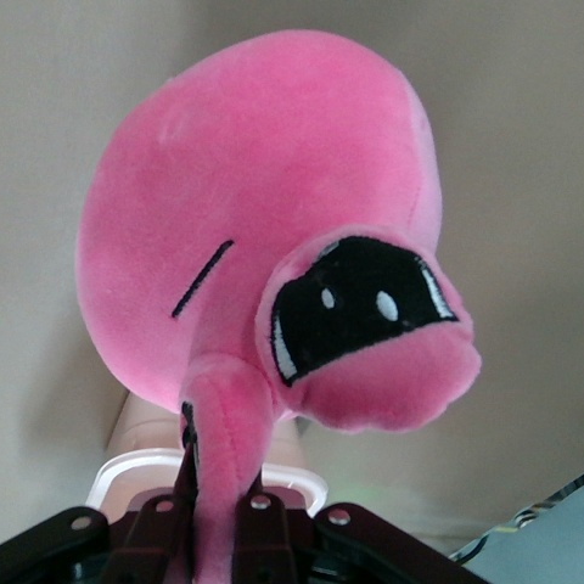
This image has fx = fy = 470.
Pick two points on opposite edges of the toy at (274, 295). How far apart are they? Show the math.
Actual size ~ 14.3 cm
Edge pixels: (107, 366), (440, 226)
Apparent size = sqrt((440 - 107)**2 + (366 - 226)**2) = 361 px
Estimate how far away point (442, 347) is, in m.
0.125
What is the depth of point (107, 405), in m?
0.600
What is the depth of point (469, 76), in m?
0.357
